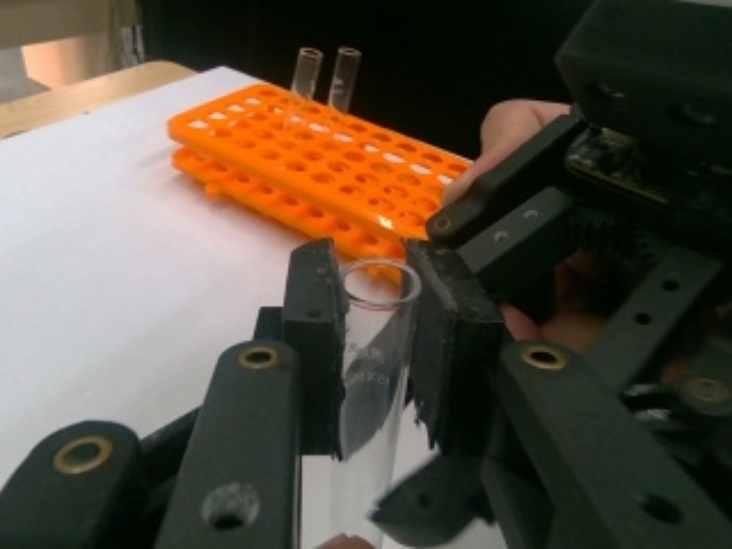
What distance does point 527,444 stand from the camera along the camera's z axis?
0.066 metres

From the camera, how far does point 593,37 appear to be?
0.105 meters

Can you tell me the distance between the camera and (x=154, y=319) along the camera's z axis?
0.277 m

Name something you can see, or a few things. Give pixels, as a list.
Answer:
- clear glass test tube [369, 344]

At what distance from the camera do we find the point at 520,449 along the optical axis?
0.246 ft

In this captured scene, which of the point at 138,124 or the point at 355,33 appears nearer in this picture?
the point at 138,124

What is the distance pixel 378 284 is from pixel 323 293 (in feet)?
0.066

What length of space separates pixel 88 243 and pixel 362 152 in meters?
0.203

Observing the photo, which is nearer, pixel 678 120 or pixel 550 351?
pixel 550 351

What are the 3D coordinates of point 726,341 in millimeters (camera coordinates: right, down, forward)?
(69, 13, 102)

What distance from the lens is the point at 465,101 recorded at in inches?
42.06

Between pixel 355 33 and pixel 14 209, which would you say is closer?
pixel 14 209

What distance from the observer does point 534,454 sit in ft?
0.210

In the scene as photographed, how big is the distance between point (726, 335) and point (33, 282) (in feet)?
1.050

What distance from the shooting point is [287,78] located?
130.8 cm

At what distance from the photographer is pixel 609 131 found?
0.433 feet

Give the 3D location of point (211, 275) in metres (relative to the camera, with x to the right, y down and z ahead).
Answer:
(-0.100, 0.001, 0.313)

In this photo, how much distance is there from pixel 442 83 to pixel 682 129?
3.426 feet
